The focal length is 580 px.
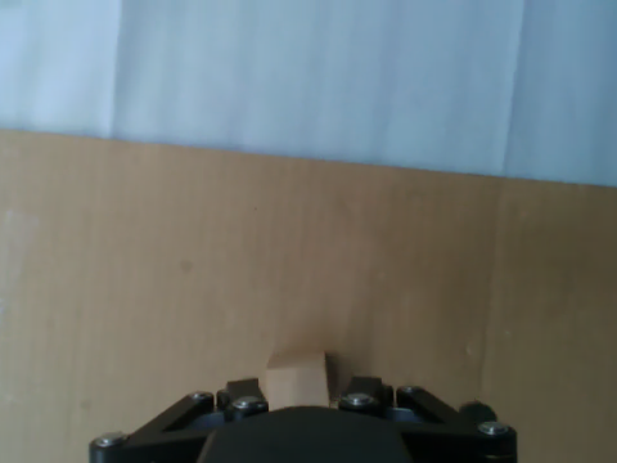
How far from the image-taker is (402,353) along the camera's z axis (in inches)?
12.43

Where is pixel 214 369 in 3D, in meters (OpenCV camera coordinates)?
(-0.052, 0.076, 0.319)

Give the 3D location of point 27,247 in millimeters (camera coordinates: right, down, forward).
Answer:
(-154, 9, 321)

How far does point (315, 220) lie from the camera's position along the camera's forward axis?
1.035 ft

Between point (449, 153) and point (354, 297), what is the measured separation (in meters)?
0.094

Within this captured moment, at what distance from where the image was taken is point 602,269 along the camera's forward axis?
1.019 ft

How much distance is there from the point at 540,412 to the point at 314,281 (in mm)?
141

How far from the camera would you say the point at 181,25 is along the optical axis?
1.052ft

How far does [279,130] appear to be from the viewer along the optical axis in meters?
0.320

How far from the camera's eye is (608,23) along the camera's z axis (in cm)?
31.1

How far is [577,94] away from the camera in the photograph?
31.3 centimetres

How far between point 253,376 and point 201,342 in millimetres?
34

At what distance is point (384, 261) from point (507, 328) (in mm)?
75

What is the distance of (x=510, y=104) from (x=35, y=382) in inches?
11.85

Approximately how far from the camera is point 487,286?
31.3 cm

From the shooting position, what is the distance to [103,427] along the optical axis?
0.322 metres

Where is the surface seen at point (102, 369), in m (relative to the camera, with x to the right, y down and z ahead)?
(-0.113, 0.076, 0.321)

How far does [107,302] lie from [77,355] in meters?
0.033
